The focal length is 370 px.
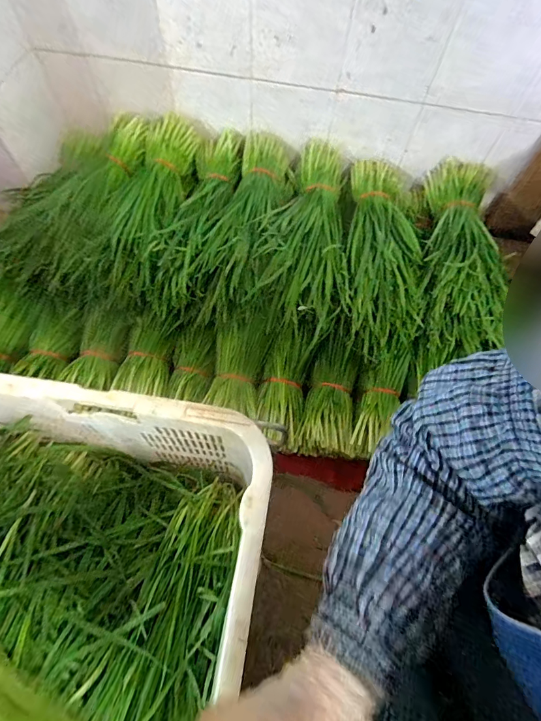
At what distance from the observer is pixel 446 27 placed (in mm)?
703

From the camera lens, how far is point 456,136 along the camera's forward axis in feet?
2.90

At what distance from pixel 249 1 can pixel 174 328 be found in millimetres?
685

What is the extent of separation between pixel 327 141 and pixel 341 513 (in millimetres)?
916

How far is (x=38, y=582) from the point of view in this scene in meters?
0.53

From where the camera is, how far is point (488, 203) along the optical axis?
3.278ft

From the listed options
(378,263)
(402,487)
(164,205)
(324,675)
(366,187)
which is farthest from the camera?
(366,187)

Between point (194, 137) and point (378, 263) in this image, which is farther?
point (194, 137)

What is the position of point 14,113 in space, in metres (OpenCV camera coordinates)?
(-0.574, -0.556, 0.815)

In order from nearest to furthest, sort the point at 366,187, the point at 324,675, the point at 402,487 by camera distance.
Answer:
the point at 324,675 → the point at 402,487 → the point at 366,187

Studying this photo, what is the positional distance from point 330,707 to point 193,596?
0.40 meters

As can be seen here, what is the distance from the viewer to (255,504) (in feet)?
1.42

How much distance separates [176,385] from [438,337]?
0.55 meters

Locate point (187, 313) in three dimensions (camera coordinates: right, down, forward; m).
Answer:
(-0.179, -0.105, 0.808)

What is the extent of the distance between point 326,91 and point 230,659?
3.432 feet

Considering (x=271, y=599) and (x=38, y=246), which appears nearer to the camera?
(x=271, y=599)

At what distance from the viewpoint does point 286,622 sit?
2.233 ft

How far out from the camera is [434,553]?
9.68 inches

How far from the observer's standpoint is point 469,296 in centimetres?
78.2

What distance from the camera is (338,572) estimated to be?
0.844 ft

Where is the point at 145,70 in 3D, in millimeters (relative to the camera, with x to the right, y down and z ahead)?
(-306, -713, 878)

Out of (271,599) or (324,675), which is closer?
(324,675)

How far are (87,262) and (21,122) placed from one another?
38.6 centimetres
